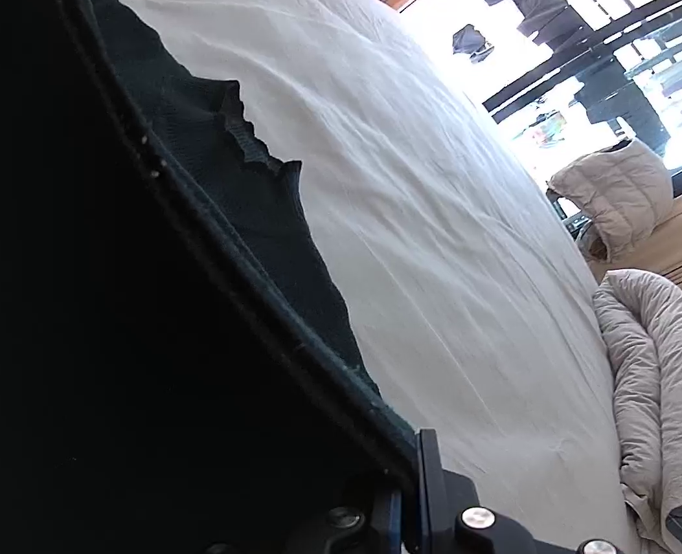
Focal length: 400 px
The surface at [628, 334] is how far from the surface at [282, 338], in centimetres? No need to be exact. Tell me briefly.
Answer: About 118cm, straight-line.
Which is at less depth: the surface at [628, 334] or the surface at [164, 486]? Answer in a sentence.
Answer: Pretty sure it's the surface at [164, 486].
Check: the surface at [260, 58] nearer than 20cm to camera?
Answer: no
Let me know the depth of the surface at [341, 391]. Measure in centimetres. No need to be exact. Tell me briefly.
Answer: Estimated at 9cm.
Based on this photo, what's the distance between the surface at [164, 486] and the surface at [192, 65], in centimetres? No need to be exact. Answer in a sentence.
Answer: They're about 32cm apart.
Could you estimate how far the surface at [74, 357] is from the camera, in centimetres? No need to be exact. Tell me briefly.
Answer: 13cm.
What is the depth value of the surface at [282, 338], in centimetres? No need to be exact. Tell me briefly.
Answer: Roughly 9cm.
